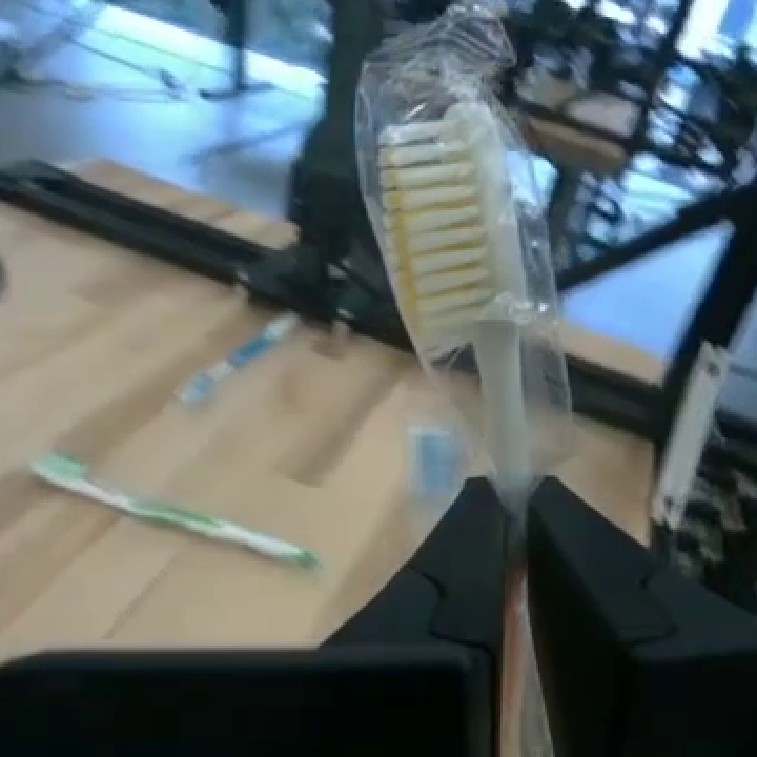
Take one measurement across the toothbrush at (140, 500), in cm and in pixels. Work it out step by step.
Actual span ~ 19.0 cm
Opposite edges: (35, 461), (314, 567)
Span in the image = sqrt((314 - 35)**2 + (567 - 461)**2) = 298 px
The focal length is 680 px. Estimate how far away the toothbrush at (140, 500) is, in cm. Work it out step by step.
Distance from the camera = focal length * actual span / span in the image = 680 * 19.0 / 298 = 43.4 cm
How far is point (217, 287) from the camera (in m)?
0.673
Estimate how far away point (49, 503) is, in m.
0.407
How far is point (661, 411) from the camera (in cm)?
60.8
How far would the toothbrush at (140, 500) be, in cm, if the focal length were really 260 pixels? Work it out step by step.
Distance from the camera = focal length * actual span / span in the image = 260 * 19.0 / 298 = 16.6 cm
